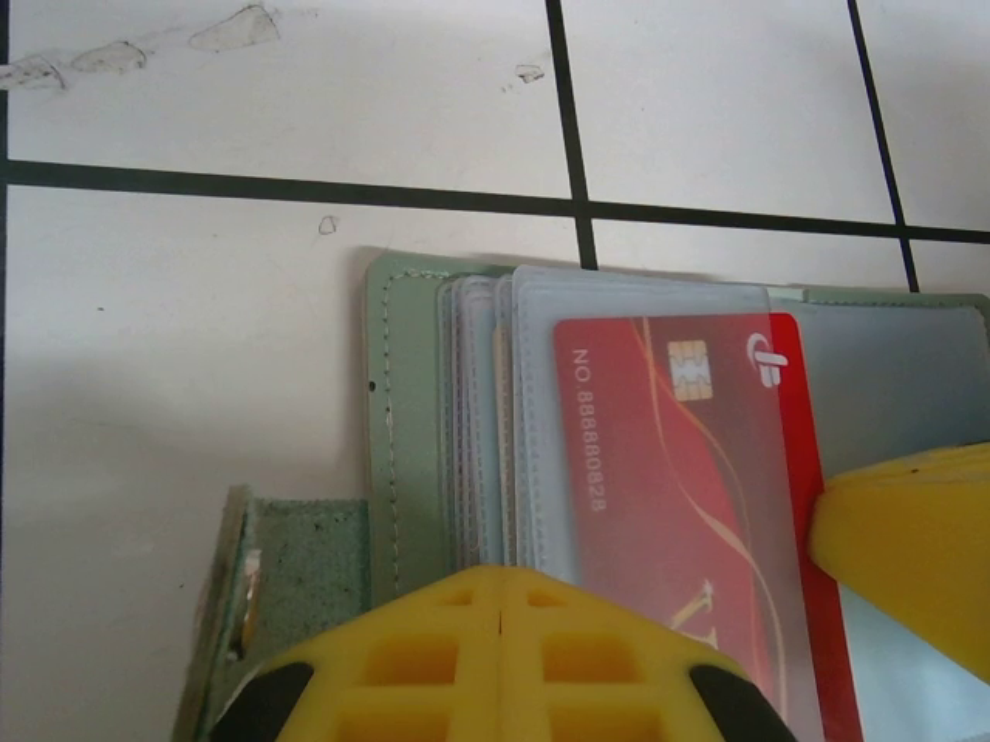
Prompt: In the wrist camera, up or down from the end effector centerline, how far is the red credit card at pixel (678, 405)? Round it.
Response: For the arm to point straight at the red credit card at pixel (678, 405), its up/down shift in the gripper's own frame is 2 cm up.

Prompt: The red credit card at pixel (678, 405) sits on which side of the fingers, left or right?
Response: For alignment with the red credit card at pixel (678, 405), the direction of travel is right.

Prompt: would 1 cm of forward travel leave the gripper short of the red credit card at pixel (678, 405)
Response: Yes

